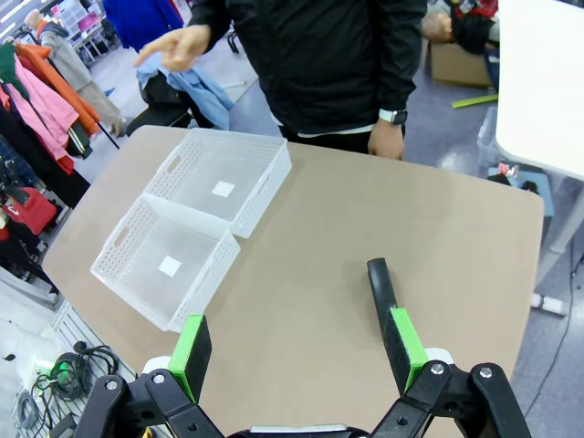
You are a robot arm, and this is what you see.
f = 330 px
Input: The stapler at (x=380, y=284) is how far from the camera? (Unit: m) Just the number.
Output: 0.449
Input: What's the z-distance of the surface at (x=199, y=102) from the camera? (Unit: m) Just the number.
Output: 2.060
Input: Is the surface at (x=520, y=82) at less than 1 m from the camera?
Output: yes
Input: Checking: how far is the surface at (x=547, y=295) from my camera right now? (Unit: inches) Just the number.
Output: 44.4
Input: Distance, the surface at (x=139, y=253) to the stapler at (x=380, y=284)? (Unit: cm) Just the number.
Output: 54.6
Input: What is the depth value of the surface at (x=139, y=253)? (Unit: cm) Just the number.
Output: 71.0
